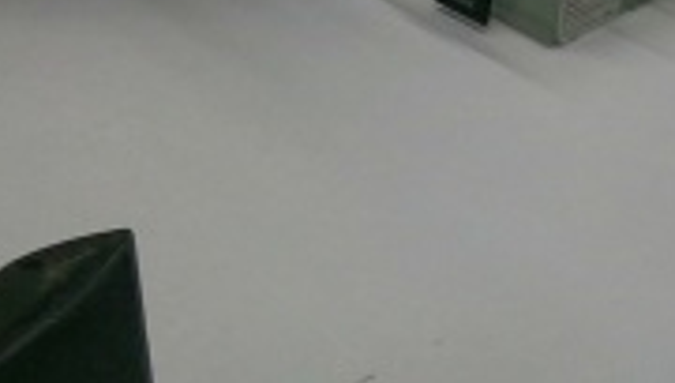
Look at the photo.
Who's closer to the camera, the spot at pixel column 474, row 9 or the spot at pixel column 643, row 358?
Answer:
spot at pixel column 643, row 358
Taking depth into account, what's the distance between the spot at pixel column 474, row 9 and the spot at pixel column 264, row 351 (m)? Digits only.
Answer:
0.156
closer one? the spot at pixel column 455, row 347 / the spot at pixel column 245, row 46
Answer:
spot at pixel column 455, row 347
Tell me the distance from the camera to the spot at pixel column 485, row 351. I need it in m. Digits only.
Answer:
0.175
If I'm looking through this camera, how far away is the spot at pixel column 264, row 351 (m)? Digits only.
Answer:
0.181
What's the camera depth reading for the spot at pixel column 654, row 76 (m)? Digits only.
Answer:
0.259
Please compute the straight-line distance between the spot at pixel column 485, row 351 and the spot at pixel column 654, row 76. I need it in m. Digits only.
Answer:
0.132
